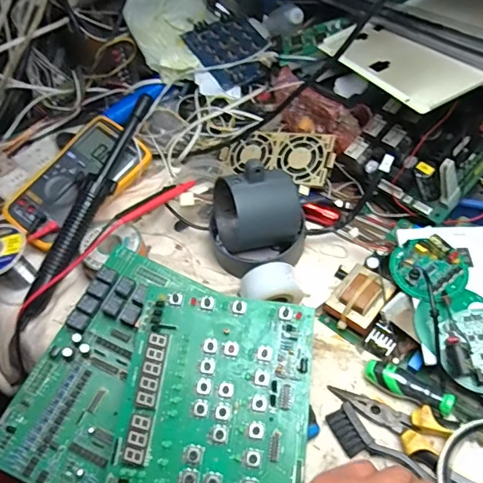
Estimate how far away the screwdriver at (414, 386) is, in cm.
42.7
